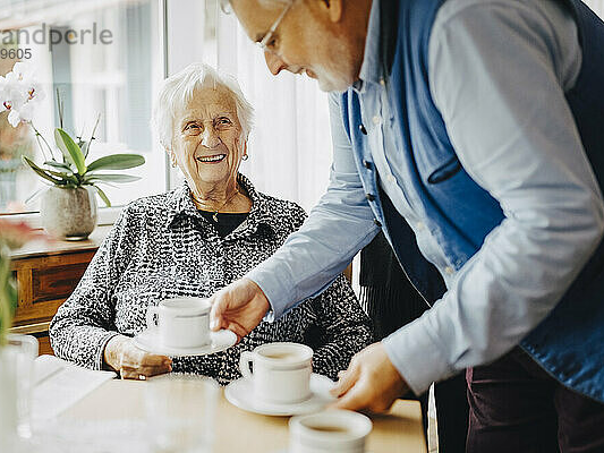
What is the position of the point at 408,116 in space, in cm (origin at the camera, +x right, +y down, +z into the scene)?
(16, -16, 111)

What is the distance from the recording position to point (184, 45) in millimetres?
2865

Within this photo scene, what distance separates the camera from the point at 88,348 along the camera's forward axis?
1.71 meters

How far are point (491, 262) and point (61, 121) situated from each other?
80.1 inches

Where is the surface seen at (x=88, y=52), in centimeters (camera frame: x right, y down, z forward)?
(-79, -65, 277)

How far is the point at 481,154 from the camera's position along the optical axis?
93 centimetres

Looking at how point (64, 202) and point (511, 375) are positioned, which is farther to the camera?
point (64, 202)

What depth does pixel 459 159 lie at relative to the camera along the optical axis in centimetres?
104

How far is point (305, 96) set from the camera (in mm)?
2889

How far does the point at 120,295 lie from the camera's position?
1858mm

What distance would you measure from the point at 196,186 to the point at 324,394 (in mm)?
994

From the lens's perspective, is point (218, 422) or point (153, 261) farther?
point (153, 261)

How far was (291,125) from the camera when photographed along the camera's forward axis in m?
2.88

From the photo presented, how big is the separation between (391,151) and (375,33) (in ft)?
0.64

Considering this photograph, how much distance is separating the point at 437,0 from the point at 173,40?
2043 millimetres

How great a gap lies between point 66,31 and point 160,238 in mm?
1177

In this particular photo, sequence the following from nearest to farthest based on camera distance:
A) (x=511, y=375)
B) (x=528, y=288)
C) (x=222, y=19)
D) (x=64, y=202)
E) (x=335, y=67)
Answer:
(x=528, y=288) < (x=335, y=67) < (x=511, y=375) < (x=64, y=202) < (x=222, y=19)

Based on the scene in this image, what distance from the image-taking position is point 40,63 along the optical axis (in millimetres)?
2627

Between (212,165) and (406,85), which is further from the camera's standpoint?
(212,165)

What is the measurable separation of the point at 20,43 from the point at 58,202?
0.68 meters

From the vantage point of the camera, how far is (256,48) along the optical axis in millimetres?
2808

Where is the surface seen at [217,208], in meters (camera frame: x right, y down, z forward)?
(-0.23, -0.05, 2.06)

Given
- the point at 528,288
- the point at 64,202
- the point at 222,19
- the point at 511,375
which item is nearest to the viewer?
the point at 528,288
